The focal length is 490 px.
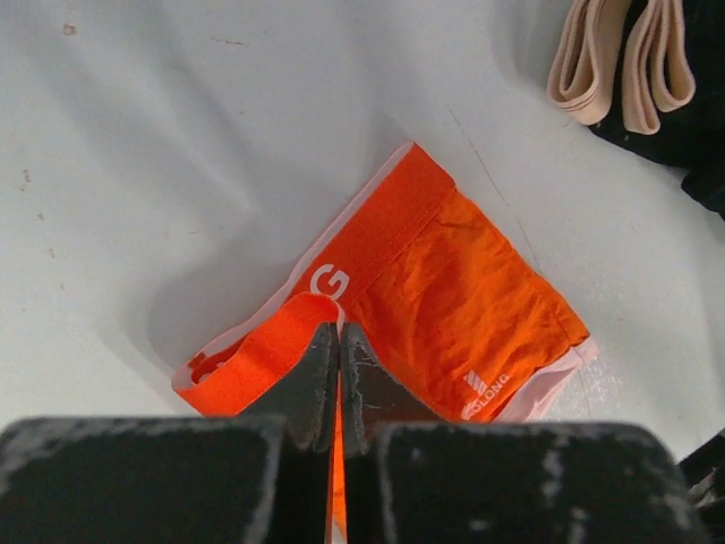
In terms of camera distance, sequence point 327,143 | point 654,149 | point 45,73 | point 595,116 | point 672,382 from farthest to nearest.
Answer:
point 672,382
point 654,149
point 595,116
point 327,143
point 45,73

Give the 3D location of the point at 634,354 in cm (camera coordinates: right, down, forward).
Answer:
(18.9, 5.7, 34.3)

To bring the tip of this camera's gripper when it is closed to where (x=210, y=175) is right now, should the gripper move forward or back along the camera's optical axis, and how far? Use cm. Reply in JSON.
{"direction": "forward", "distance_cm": 5.7}

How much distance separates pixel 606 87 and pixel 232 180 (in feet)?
0.598

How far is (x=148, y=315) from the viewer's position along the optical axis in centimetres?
21.6

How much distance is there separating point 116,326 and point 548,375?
0.253m

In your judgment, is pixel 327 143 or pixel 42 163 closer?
pixel 42 163

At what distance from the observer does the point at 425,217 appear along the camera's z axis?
246 millimetres

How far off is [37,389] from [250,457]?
225mm

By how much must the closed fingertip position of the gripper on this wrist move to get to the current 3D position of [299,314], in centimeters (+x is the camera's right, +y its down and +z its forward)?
(-2.3, 0.1, 8.2)

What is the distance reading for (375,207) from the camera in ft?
0.776

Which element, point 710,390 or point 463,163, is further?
point 710,390

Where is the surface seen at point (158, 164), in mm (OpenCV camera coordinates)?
(-84, -44, 198)

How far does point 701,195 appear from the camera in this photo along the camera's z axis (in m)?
0.287

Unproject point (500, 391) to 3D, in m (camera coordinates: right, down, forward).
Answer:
(0.083, 0.073, 0.299)

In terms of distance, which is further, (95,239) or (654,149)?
(654,149)

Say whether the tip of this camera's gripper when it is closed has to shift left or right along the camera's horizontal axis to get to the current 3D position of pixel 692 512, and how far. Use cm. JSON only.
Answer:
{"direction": "right", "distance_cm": 2.8}

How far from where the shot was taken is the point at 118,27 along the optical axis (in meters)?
0.178

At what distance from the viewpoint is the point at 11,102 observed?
17.3 centimetres

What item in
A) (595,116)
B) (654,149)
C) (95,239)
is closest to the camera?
(95,239)

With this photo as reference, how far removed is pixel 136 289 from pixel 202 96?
0.087 meters

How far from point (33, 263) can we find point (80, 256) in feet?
0.058

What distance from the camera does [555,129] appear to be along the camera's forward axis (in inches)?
10.26

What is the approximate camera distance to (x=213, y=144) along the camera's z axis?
203 mm

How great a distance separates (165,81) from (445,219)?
14.3cm

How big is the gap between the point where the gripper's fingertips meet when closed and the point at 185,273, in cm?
10.0

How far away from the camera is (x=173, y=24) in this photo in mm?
184
